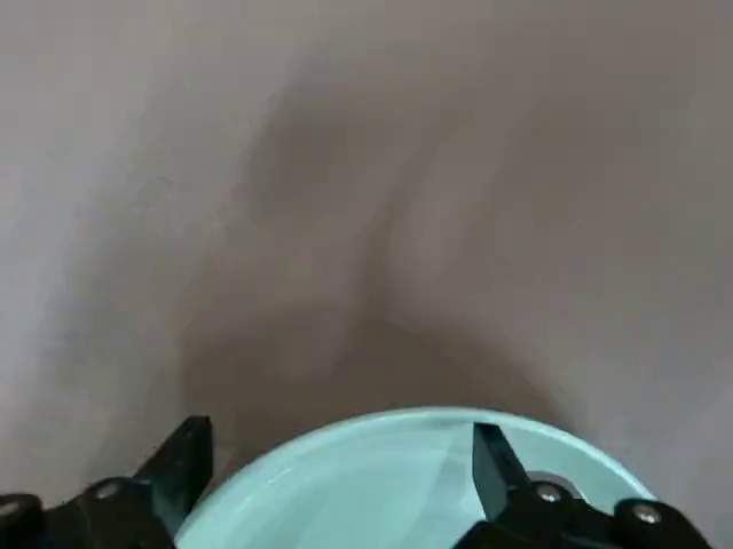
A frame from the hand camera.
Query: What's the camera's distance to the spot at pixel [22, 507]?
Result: 9.1 cm
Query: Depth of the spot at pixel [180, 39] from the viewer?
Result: 13.2 cm
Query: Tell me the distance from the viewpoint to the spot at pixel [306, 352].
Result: 15.3 cm
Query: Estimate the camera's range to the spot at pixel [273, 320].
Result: 15.0 cm
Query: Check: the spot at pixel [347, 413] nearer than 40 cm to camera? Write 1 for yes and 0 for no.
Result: 1
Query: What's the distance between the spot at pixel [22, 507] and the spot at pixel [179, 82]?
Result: 11.6 cm
